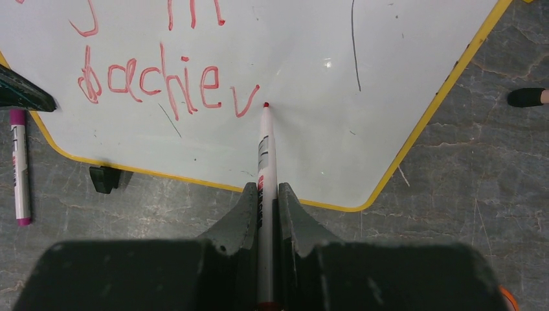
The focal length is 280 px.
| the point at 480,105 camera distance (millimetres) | 299 |
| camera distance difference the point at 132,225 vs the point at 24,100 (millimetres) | 75 |
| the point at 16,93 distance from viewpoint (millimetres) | 205 |
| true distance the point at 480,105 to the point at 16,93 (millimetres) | 425 |
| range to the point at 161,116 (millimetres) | 215 |
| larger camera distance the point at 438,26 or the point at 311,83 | point at 311,83 |
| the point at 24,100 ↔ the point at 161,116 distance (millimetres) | 102 |
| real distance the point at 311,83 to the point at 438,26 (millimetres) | 73 |
